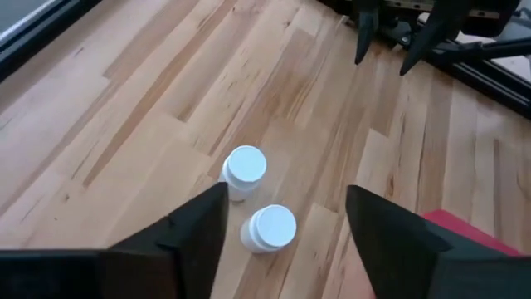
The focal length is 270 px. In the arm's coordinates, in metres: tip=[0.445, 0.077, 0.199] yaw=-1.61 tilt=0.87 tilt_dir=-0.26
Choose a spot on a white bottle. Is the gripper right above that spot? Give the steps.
White bottle: pixel (268, 231)
Going straight down, the gripper lands at: (230, 257)
Error right in the image ≈ 0.022 m
Error up in the image ≈ 0.014 m
Image right, in the arm's axes = (cos(yaw), sin(yaw)) = (cos(-1.61), sin(-1.61)) = (-0.039, -0.999)
Image up, in the arm's axes = (-sin(yaw), cos(yaw)) = (0.999, -0.039)
Move = error right × image right + error up × image up = 0.022 × (-0.039, -0.999) + 0.014 × (0.999, -0.039) = (0.013, -0.023) m
Target = tip + move = (0.445, 0.077) + (0.013, -0.023) = (0.458, 0.054) m
Distance to move = √(0.013² + (-0.023)²) = 0.026 m
Lined up (within 0.02 m)? 0.026 ≥ 0.02, so no
